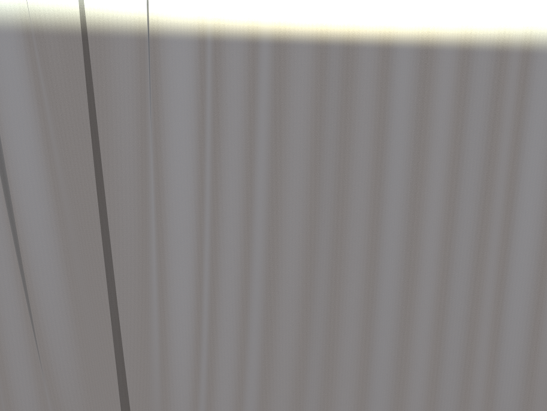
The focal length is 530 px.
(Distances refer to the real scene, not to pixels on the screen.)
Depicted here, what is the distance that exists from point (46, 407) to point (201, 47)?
997mm

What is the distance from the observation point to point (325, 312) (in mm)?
1118

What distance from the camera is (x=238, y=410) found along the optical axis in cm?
130

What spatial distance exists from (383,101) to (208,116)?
353 millimetres

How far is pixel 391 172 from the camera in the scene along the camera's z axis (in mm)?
1031

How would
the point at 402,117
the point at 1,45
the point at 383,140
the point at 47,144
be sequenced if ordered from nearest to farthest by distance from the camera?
1. the point at 402,117
2. the point at 383,140
3. the point at 1,45
4. the point at 47,144

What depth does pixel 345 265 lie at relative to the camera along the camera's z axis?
42.5 inches

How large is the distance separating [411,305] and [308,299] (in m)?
0.23

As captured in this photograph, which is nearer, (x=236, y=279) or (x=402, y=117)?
(x=402, y=117)

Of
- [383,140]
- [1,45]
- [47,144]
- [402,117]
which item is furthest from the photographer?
[47,144]

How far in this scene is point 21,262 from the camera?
1229 millimetres

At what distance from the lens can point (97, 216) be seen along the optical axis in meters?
1.20

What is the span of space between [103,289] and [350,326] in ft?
1.85

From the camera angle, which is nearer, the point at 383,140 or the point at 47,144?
the point at 383,140

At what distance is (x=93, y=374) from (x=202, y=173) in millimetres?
587

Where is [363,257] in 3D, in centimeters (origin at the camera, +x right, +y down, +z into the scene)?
(19, 11, 111)

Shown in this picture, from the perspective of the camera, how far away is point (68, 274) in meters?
1.28

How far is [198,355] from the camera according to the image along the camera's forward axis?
4.16ft

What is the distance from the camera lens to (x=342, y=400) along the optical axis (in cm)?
118

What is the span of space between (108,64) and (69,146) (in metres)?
0.20

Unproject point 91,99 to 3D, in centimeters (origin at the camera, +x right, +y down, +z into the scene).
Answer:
(-36, -21, 111)

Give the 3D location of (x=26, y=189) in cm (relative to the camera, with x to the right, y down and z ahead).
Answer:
(-52, -3, 120)

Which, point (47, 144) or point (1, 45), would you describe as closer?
point (1, 45)
